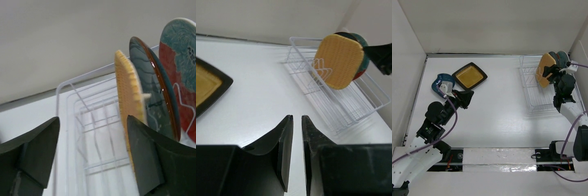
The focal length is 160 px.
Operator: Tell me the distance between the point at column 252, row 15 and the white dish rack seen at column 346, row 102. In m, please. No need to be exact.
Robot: roughly 0.53 metres
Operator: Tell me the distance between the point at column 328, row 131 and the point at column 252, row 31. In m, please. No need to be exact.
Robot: roughly 0.51 metres
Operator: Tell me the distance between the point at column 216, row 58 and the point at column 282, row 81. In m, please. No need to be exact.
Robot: roughly 0.24 metres
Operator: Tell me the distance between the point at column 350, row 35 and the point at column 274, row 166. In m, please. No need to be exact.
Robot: roughly 0.66 metres
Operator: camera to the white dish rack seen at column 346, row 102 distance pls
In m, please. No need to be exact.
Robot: roughly 0.70 metres
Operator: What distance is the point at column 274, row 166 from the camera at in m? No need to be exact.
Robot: roughly 0.07 metres
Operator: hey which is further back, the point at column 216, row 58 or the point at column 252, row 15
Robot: the point at column 252, row 15
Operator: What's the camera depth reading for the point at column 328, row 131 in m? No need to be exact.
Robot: roughly 0.55 metres
